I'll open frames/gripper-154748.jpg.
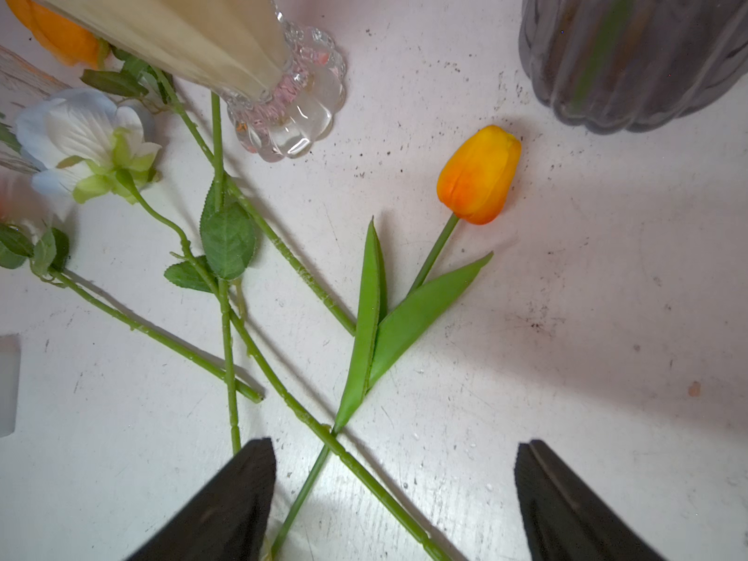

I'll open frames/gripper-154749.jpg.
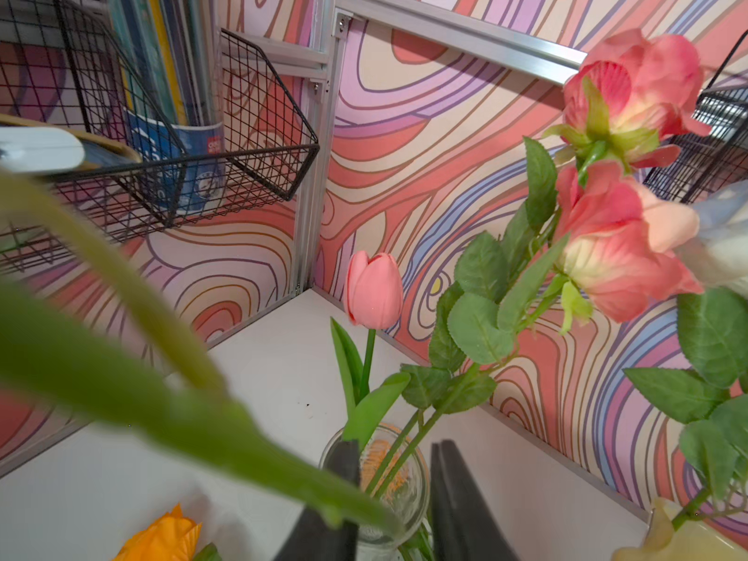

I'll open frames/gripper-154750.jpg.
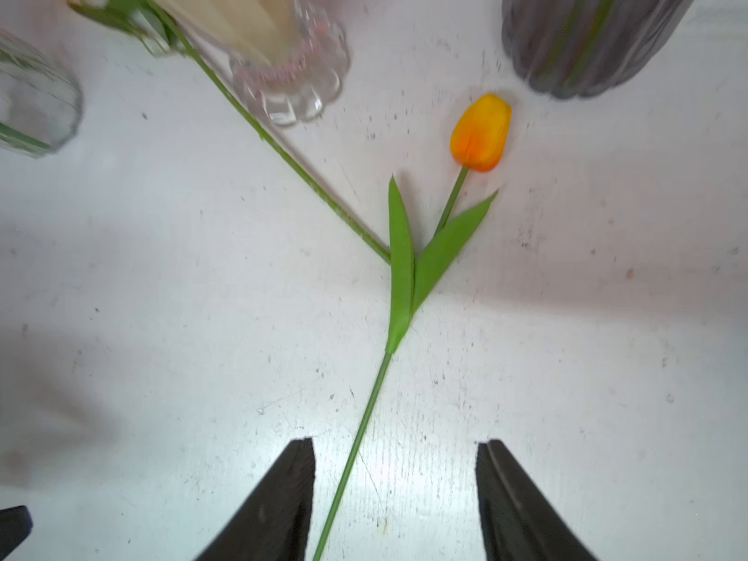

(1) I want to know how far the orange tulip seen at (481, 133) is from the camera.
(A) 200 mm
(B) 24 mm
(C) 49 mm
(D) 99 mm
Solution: (A) 200 mm
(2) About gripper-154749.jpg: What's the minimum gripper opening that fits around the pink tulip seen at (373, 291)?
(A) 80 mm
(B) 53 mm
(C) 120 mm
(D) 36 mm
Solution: (D) 36 mm
